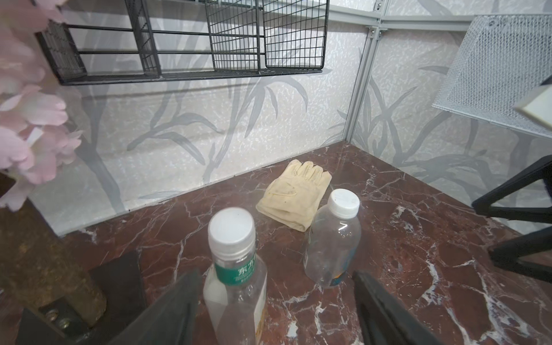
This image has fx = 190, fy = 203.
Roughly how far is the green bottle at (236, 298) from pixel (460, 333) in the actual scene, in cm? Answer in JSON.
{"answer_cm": 34.9}

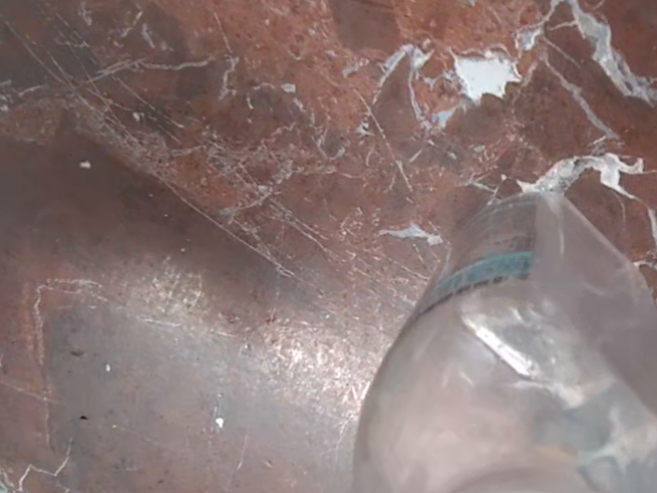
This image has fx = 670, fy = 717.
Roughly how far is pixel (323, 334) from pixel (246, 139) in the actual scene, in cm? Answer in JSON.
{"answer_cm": 7.0}

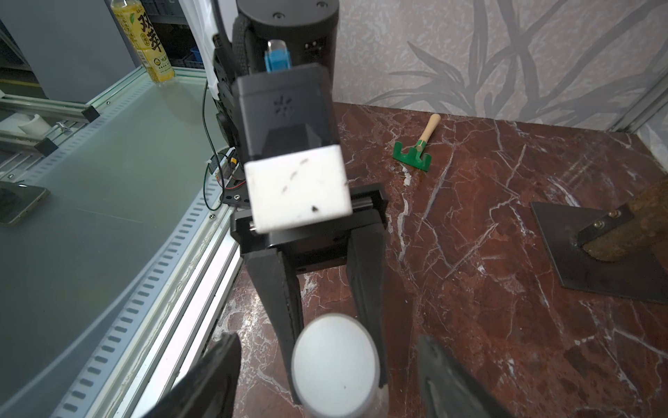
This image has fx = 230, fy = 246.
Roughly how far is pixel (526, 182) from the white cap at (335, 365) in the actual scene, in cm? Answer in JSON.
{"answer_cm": 50.5}

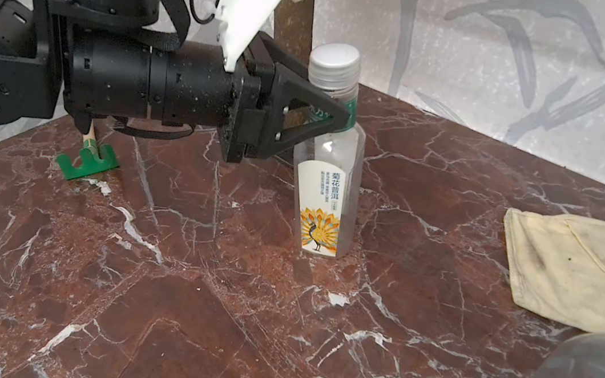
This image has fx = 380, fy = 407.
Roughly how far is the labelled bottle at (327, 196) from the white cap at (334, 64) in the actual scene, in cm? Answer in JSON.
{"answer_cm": 11.5}

